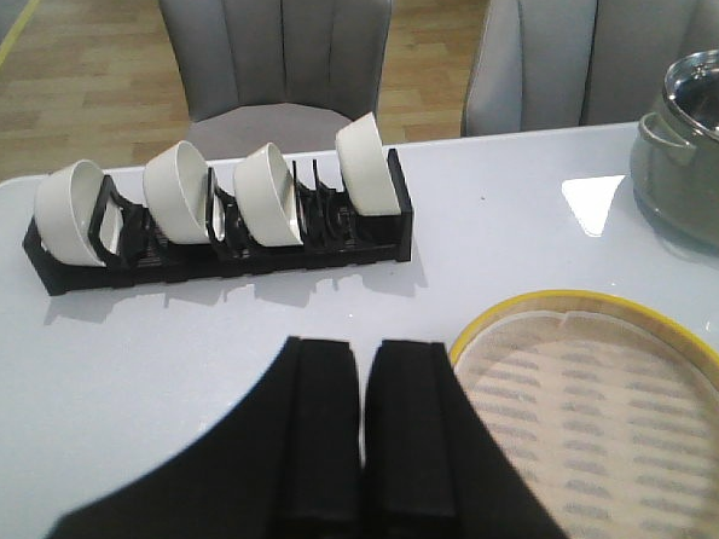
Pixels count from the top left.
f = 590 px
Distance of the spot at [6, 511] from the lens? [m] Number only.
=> 0.495
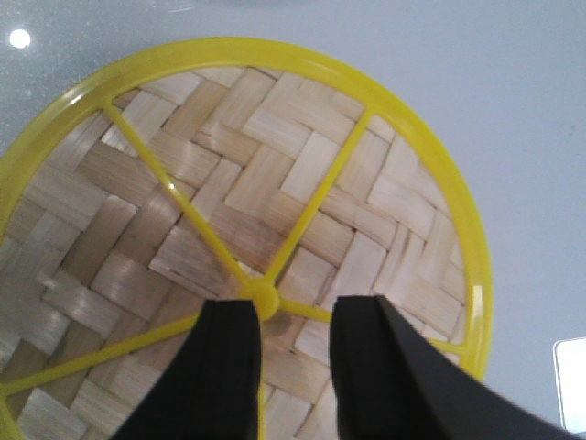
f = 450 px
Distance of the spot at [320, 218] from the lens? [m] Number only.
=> 0.176
